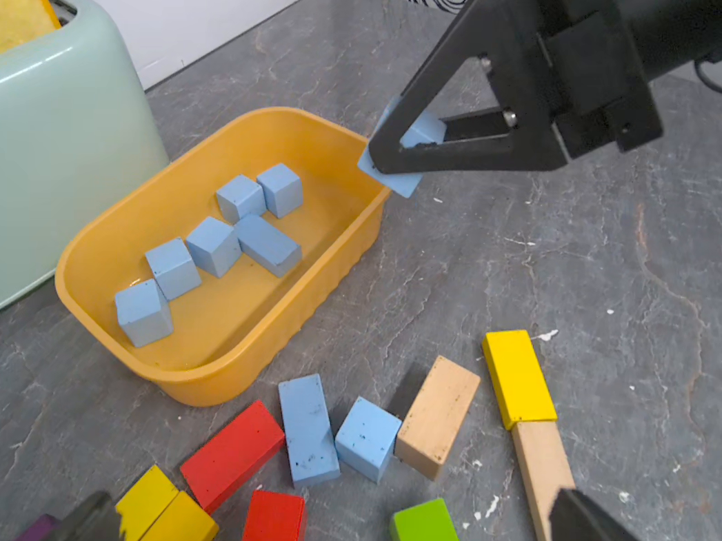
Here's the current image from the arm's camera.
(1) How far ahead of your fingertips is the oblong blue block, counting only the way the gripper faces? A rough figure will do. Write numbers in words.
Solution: Fifteen centimetres.
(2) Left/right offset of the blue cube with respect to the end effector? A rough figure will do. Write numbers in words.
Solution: Right: two centimetres.
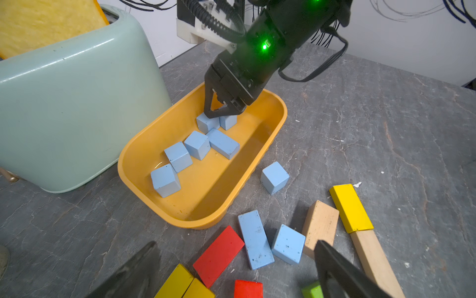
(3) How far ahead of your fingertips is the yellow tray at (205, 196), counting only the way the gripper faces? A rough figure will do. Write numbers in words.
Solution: Thirteen centimetres.
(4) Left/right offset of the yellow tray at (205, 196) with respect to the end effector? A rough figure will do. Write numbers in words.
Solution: Left: five centimetres.
